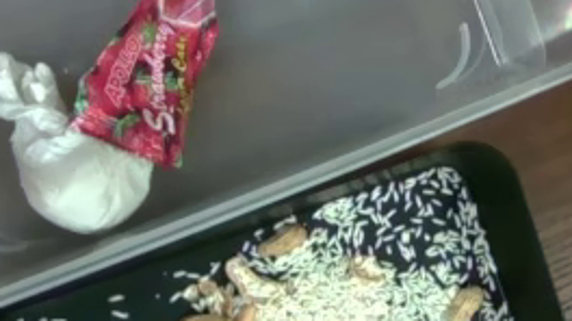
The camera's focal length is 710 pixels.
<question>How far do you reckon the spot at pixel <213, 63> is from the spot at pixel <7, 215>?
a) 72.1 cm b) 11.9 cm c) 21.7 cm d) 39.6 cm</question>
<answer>b</answer>
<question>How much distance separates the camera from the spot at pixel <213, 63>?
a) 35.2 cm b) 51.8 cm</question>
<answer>a</answer>
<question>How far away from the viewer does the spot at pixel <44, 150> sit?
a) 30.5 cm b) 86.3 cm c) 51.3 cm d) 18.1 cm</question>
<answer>a</answer>
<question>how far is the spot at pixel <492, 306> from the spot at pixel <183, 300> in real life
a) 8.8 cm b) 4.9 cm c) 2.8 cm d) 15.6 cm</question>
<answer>d</answer>
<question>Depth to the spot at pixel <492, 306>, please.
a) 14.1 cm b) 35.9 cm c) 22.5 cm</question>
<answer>b</answer>
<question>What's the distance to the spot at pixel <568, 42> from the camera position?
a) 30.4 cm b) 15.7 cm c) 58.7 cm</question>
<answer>a</answer>
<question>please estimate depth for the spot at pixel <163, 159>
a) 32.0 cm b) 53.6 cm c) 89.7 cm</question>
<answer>a</answer>
